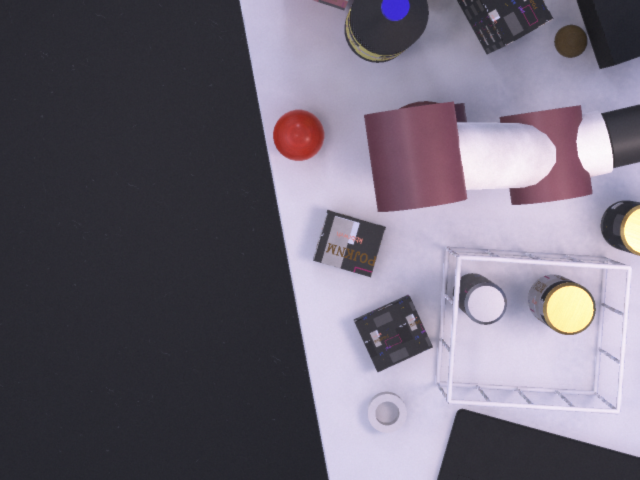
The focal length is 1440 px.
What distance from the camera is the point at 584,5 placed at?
72.81 inches

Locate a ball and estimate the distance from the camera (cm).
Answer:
[298,135], 182.1 cm

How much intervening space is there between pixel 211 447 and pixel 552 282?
112.7cm

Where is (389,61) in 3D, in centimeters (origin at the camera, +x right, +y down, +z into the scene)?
(9.1, -23.4, 188.4)

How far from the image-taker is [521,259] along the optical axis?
176.5 cm

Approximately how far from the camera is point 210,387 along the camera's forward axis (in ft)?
9.073

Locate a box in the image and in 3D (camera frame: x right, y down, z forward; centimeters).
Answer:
[393, 333], at (9.6, 12.2, 188.0)

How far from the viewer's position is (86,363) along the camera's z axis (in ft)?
9.046

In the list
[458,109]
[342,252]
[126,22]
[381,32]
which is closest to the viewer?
[381,32]

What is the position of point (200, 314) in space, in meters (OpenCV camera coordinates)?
(-0.229, 0.143, 2.756)

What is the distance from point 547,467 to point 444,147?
1.989 ft

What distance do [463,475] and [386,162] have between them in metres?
0.585

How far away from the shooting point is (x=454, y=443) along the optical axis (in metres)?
1.908

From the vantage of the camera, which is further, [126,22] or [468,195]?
[126,22]

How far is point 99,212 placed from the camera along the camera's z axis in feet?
8.985

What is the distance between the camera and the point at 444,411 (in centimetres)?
191.7

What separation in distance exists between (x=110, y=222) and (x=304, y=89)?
0.951 metres

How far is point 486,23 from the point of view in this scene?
176.4 centimetres

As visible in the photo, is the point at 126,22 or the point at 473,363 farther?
the point at 126,22
